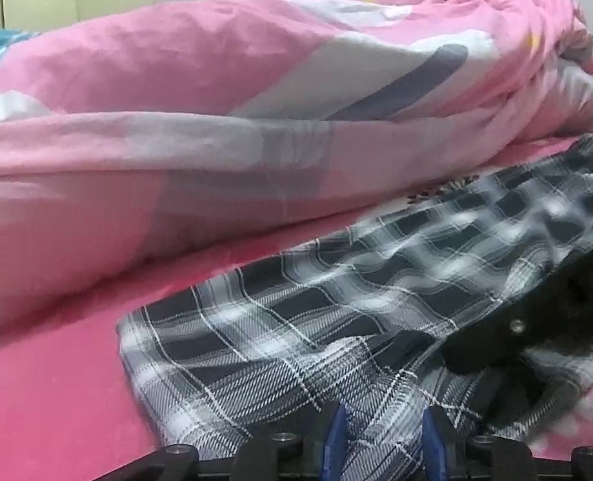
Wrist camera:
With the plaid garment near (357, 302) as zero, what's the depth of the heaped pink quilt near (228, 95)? 136 mm
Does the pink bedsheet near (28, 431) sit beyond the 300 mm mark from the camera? No
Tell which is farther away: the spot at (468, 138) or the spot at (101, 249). The spot at (468, 138)
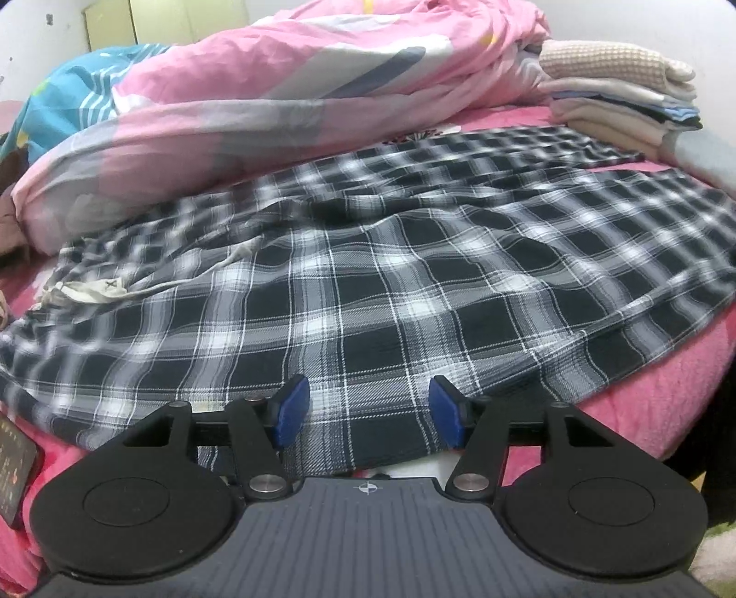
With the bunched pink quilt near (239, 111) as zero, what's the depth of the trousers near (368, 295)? -176 mm
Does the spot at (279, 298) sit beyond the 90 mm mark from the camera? Yes
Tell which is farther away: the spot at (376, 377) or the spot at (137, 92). The spot at (137, 92)
